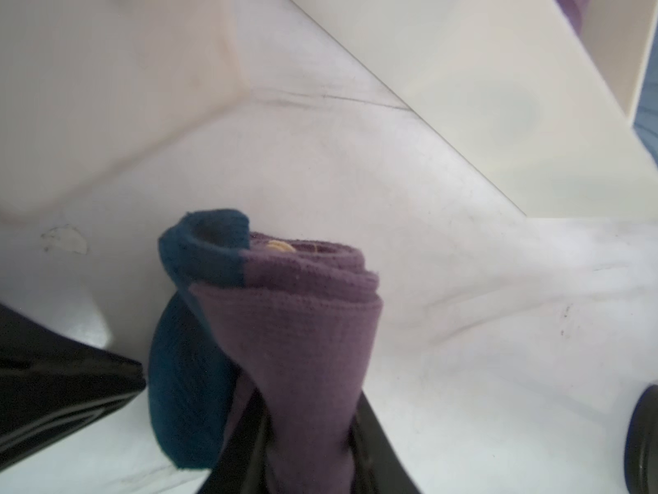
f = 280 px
For the spot at pixel (413, 118) versus the spot at pixel (596, 258), the deeper object is the spot at pixel (596, 258).
For the spot at pixel (552, 202) versus the spot at pixel (592, 306), the deeper object is the spot at pixel (592, 306).
For the spot at pixel (474, 155) versus the spot at pixel (316, 101), the deeper object is the spot at pixel (474, 155).
The Euclidean distance from the spot at pixel (596, 258) to the spot at pixel (474, 155) measures 19cm.
The spot at pixel (620, 248) appears at a camera distance of 29cm.
A string stretched from the spot at pixel (592, 306) to the spot at pixel (620, 248) would measure 7cm.
